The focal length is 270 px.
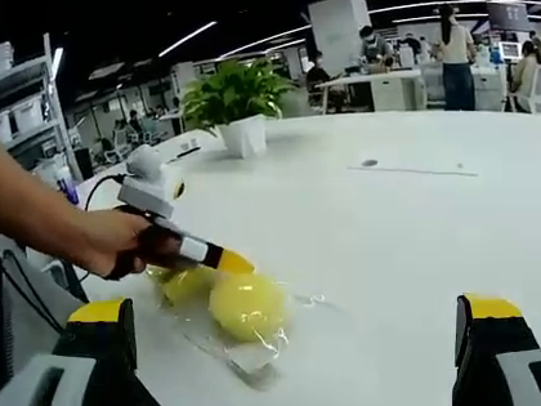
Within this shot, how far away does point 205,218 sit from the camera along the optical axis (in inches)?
22.08

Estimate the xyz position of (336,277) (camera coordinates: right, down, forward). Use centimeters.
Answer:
(8.0, 9.3, 31.9)

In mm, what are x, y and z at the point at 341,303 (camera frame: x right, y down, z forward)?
(77, 113, 280)

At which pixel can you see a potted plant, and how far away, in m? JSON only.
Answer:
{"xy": [236, 97], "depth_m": 0.744}

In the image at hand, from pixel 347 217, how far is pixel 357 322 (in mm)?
209

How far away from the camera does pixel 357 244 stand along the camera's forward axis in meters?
0.36

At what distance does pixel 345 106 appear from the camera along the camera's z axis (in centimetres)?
399.8

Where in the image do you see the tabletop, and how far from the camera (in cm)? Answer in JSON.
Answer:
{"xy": [500, 226], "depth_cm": 28.2}

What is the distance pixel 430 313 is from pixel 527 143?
0.60 meters

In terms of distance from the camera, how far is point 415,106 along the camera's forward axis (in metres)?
2.85

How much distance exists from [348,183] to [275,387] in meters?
0.42

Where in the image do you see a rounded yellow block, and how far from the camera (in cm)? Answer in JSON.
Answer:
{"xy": [246, 303], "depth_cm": 25.9}

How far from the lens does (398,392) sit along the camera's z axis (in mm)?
168

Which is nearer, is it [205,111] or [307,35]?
[205,111]

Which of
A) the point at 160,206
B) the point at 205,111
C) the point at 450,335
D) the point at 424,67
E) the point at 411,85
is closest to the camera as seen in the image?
the point at 450,335

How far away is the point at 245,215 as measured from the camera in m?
0.53

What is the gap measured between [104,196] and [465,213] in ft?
3.81

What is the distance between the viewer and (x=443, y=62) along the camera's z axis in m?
1.97

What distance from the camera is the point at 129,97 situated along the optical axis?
17.324 ft

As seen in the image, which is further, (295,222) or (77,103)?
(77,103)
